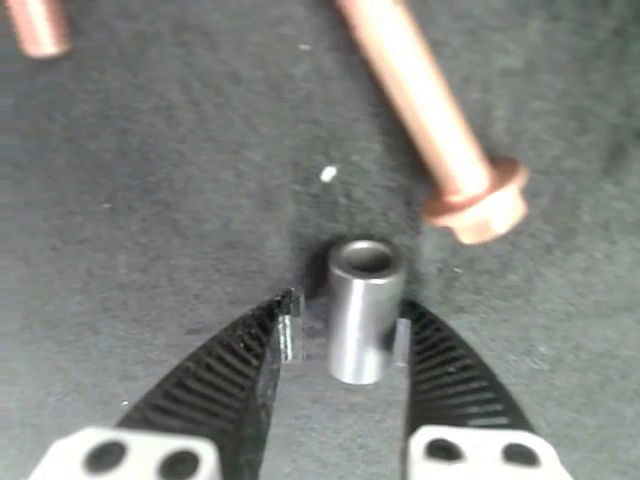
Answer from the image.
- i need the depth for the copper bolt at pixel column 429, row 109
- 9.1 centimeters
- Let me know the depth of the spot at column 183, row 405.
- 9.0 centimeters
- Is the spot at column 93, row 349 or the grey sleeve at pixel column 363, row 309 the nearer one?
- the grey sleeve at pixel column 363, row 309
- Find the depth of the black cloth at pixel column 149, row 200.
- 12.4 centimeters
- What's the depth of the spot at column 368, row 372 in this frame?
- 13.1 centimeters
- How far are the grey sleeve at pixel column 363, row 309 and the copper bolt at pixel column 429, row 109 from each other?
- 5.3 centimeters
